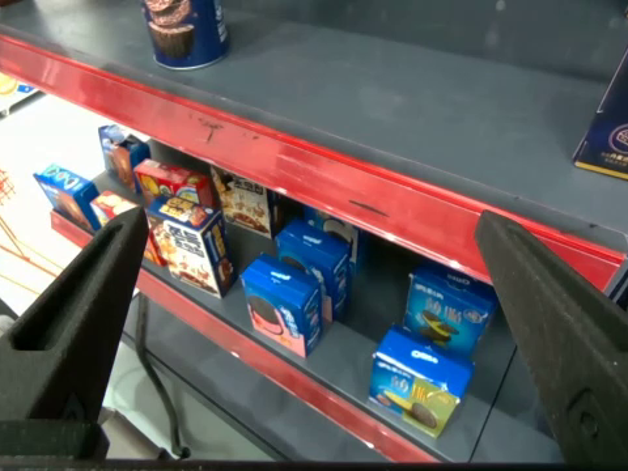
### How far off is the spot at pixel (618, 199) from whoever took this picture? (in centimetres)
It's roughly 23.0 cm from the lens.

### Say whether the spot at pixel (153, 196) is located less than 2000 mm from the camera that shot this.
Yes

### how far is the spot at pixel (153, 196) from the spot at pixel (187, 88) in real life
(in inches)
They're about 20.3 in apart.

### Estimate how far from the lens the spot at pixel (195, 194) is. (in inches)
Around 29.2 in.

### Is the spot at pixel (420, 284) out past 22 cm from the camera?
Yes

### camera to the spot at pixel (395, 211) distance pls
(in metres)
Close to 0.266 m.

